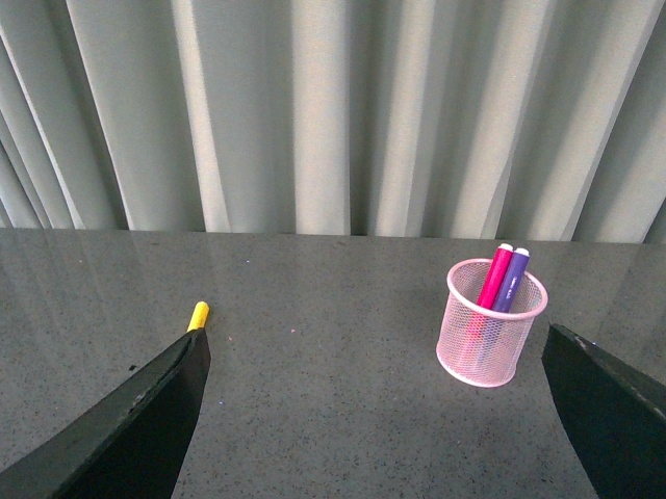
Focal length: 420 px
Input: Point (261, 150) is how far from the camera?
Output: about 0.614 m
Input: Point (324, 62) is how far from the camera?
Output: about 0.523 m
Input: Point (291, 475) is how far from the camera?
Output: about 0.327 m
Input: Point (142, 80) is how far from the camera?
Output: about 0.553 m
